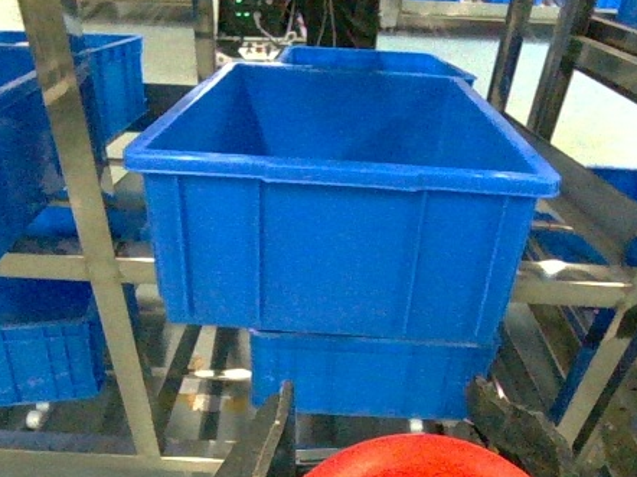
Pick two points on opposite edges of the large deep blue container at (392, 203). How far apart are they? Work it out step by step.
Physical size ≈ 32.0 cm
Edge pixels: (145, 188), (532, 213)
Apparent size = √((532 - 145)² + (213 - 188)²) = 388 px
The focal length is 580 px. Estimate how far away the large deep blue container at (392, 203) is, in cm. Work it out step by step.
Depth = focal length · physical size / apparent size = 580 · 32.0 / 388 = 47.8 cm
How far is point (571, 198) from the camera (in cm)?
94.3
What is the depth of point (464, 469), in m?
0.07
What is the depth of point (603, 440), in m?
0.95
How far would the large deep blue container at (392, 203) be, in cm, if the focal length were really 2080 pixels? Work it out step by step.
Depth = focal length · physical size / apparent size = 2080 · 32.0 / 388 = 171.5 cm
